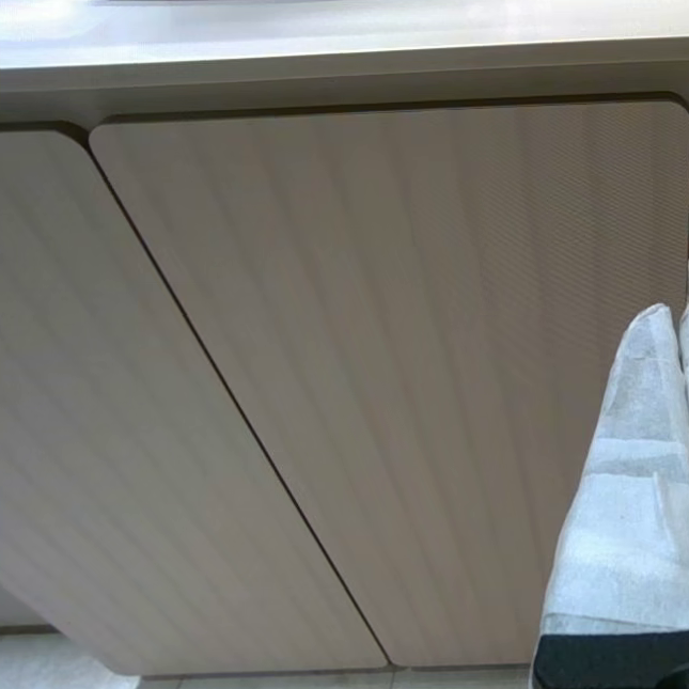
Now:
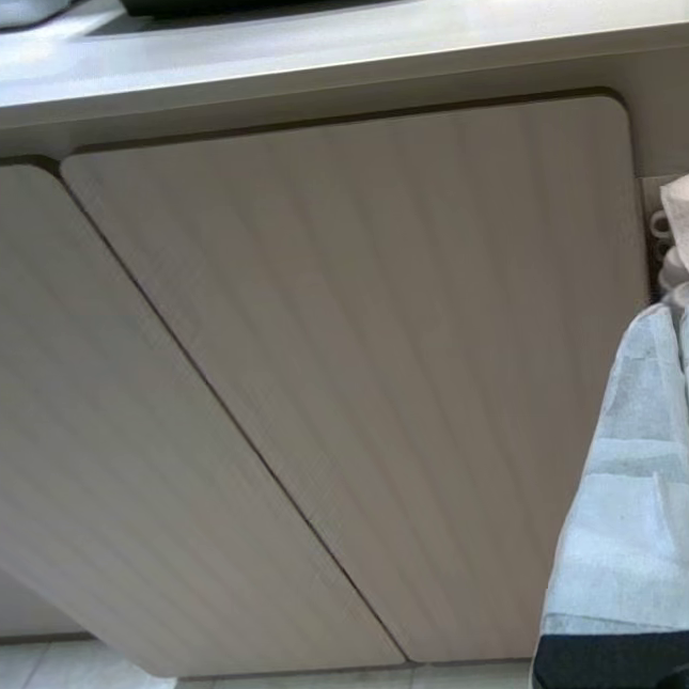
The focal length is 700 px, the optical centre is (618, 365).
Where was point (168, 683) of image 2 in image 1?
[130, 681]
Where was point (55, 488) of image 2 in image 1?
[34, 474]
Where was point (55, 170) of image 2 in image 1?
[82, 138]
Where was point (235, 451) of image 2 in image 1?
[237, 443]
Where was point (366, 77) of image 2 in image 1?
[430, 64]
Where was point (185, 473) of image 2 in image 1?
[180, 464]
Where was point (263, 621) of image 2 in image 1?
[242, 619]
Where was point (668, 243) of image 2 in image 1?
out of view
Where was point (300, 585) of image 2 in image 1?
[287, 584]
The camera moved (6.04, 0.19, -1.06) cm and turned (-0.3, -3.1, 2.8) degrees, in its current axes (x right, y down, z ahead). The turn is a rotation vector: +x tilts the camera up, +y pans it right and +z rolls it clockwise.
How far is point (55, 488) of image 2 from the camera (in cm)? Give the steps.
Match in image 1: (34, 474)
Lens distortion: too large to triangulate
Depth ~ 75.8 cm
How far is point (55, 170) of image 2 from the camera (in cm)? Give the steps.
Match in image 1: (82, 138)
Lens distortion: too large to triangulate
Depth ~ 49.2 cm
